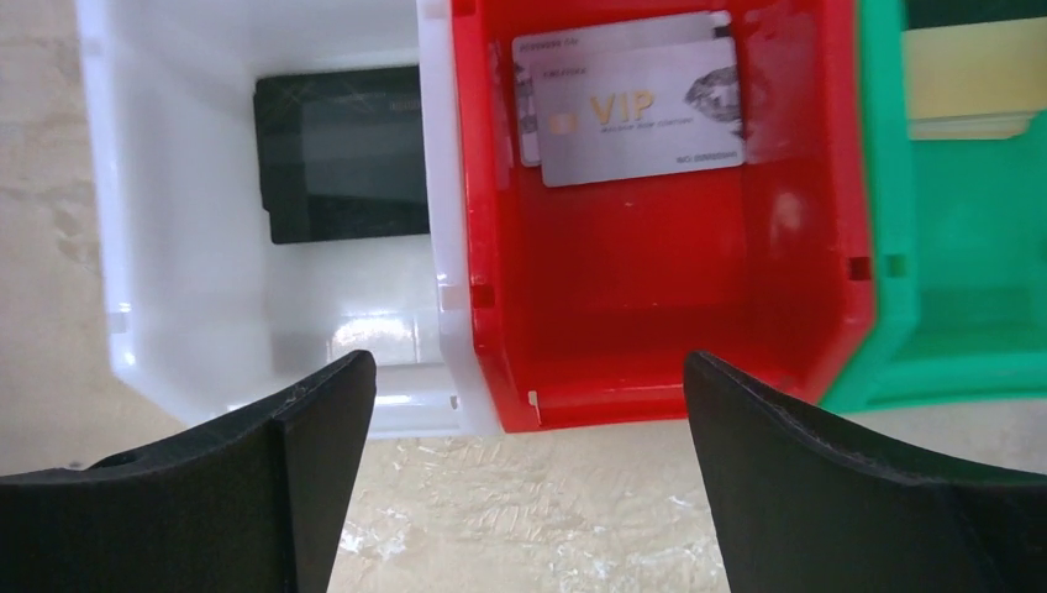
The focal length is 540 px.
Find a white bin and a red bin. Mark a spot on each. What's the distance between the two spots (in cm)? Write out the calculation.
White bin: at (237, 309), depth ≈ 22.3 cm
Red bin: at (637, 271), depth ≈ 23.7 cm
Offset in the image plane ≈ 17.1 cm
Depth offset = 23.7 - 22.3 = 1.4 cm
Distance = √(offset in the image plane² + depth offset²) = √(17.1² + 1.4²) = 17.2 cm
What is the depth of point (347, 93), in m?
0.236
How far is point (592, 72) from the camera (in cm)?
23.5
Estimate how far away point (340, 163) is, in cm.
23.6
